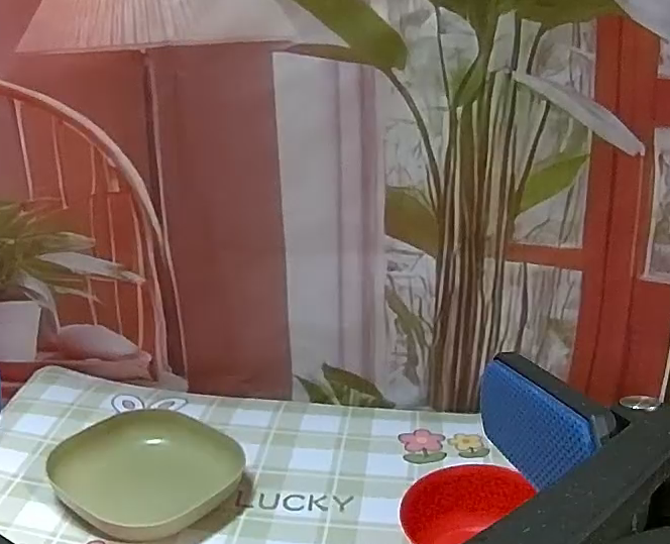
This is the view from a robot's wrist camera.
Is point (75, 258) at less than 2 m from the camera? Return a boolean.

true

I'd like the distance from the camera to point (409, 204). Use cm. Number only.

67.2

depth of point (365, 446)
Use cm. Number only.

66.5

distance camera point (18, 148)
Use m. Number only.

0.643

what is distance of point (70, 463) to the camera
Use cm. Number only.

58.8

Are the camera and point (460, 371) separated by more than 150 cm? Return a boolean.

false

